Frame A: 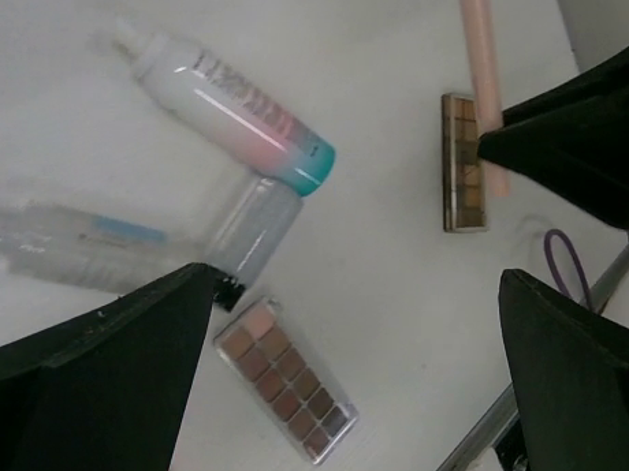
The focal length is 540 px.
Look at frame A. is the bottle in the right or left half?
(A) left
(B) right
A
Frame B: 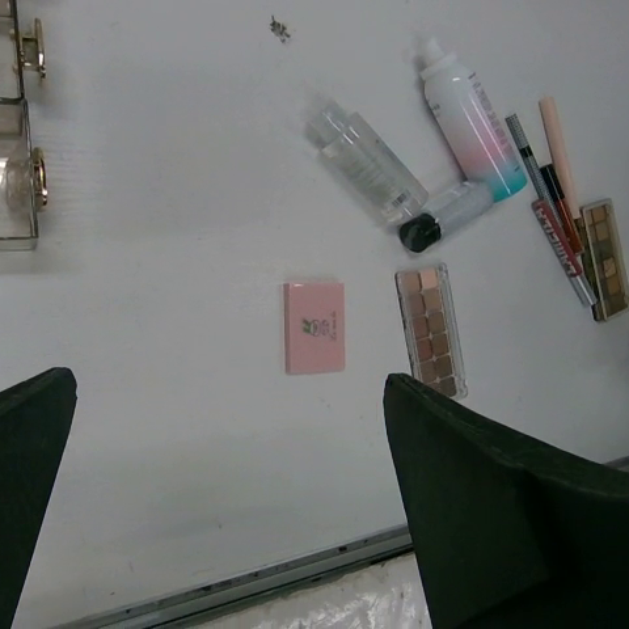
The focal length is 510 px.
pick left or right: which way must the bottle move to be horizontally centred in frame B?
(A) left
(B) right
A
